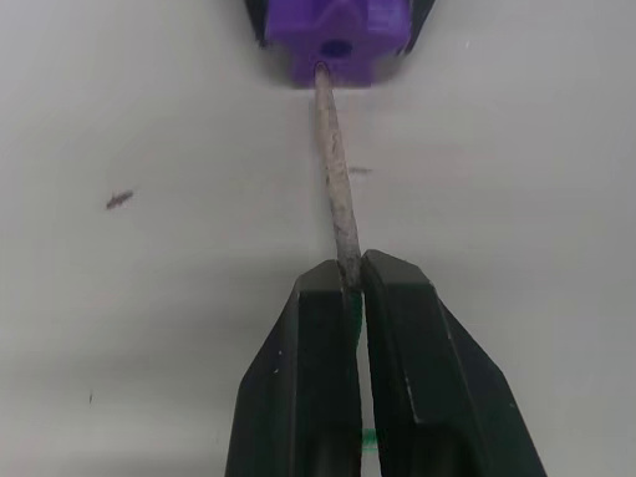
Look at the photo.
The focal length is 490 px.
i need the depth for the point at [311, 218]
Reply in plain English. The distance between the lens and the point at [311, 218] is 4.5 inches.
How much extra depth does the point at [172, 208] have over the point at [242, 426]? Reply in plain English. Subtracting the depth of the point at [242, 426] from that of the point at [172, 208] gives 2.2 inches.
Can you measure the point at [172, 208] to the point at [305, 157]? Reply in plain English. The direct distance between the point at [172, 208] and the point at [305, 157] works out to 1.4 inches.
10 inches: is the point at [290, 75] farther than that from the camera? No
